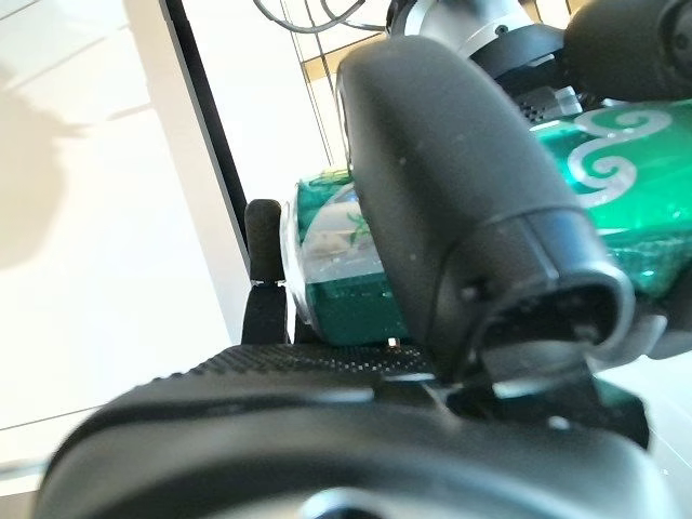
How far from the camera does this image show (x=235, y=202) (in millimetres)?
368

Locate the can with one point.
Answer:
(335, 281)
